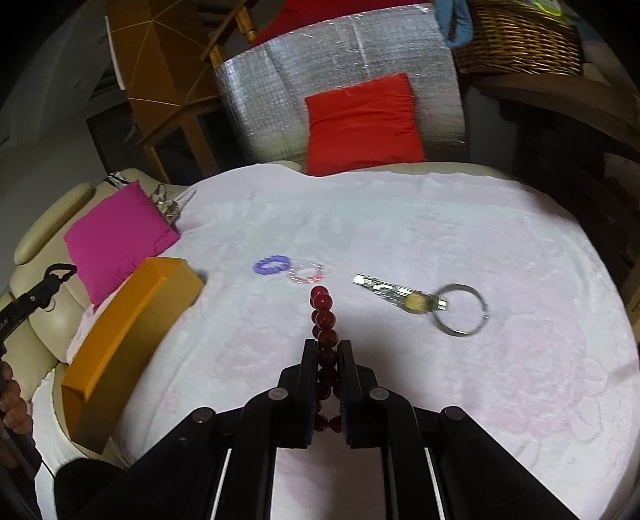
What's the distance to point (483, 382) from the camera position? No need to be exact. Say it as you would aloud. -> Sixteen centimetres
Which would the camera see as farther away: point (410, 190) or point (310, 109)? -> Point (310, 109)
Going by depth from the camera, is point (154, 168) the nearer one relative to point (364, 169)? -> No
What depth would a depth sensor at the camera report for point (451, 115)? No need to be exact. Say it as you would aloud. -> Sixty-seven centimetres
